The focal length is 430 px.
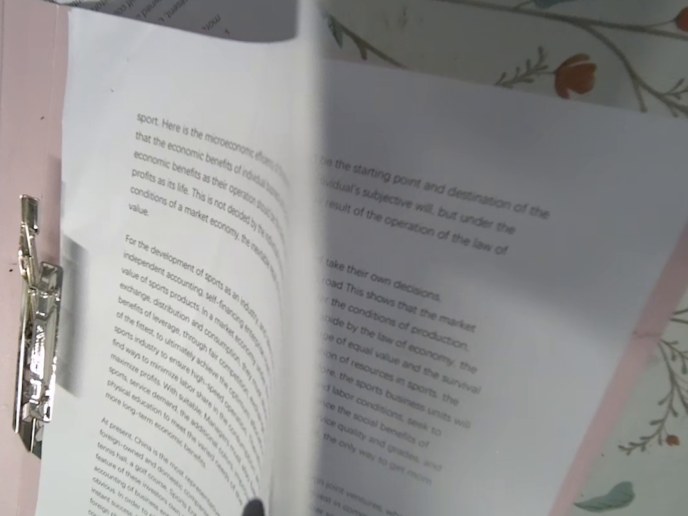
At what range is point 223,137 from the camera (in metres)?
0.160

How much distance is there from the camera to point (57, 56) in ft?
0.536

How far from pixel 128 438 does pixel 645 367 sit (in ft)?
0.787

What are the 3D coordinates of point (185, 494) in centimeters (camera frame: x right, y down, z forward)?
(-7.5, 10.4, 18.6)

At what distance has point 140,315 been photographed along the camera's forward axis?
176 mm

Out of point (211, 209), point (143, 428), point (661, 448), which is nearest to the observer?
point (211, 209)

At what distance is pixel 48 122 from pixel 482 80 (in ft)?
0.589

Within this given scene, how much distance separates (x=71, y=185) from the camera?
0.171 m

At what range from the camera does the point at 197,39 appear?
165mm

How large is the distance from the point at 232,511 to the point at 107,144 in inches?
6.21

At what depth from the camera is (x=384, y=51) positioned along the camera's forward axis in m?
0.178

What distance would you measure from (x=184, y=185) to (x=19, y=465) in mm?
171

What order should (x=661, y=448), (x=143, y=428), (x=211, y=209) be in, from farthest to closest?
(x=661, y=448), (x=143, y=428), (x=211, y=209)

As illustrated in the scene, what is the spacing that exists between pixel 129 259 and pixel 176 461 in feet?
0.295

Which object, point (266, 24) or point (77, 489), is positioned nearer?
point (266, 24)

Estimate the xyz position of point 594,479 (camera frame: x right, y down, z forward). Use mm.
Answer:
(118, 101, 225)

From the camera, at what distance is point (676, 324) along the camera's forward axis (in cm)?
21.1

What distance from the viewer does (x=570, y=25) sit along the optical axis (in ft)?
0.600

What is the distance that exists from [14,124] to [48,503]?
0.182m

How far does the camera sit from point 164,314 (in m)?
0.174

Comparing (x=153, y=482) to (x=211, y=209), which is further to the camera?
(x=153, y=482)

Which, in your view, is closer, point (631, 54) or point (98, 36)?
point (98, 36)

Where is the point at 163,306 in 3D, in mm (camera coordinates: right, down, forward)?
(-79, 20, 174)
